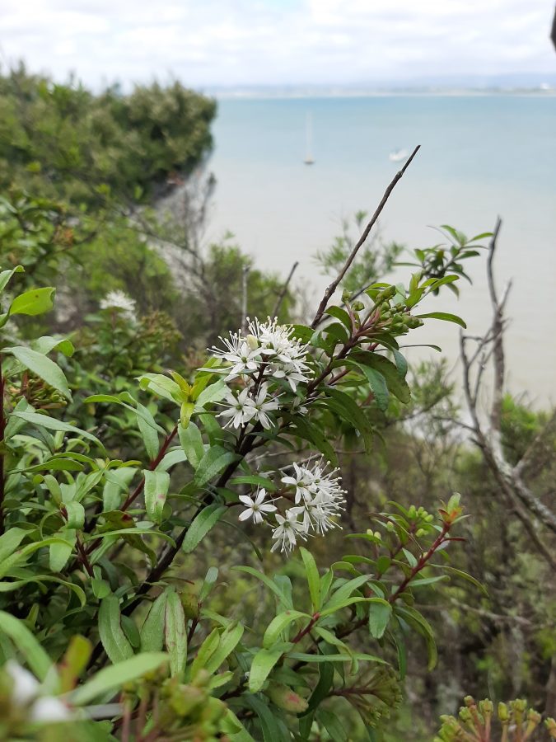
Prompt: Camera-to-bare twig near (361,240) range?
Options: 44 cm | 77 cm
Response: 44 cm

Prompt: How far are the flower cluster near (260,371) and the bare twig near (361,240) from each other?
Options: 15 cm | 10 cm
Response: 10 cm

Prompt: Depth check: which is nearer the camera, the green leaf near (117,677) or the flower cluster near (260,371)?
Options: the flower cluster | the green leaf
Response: the green leaf

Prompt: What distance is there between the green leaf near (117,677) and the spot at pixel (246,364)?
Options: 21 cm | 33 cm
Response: 21 cm

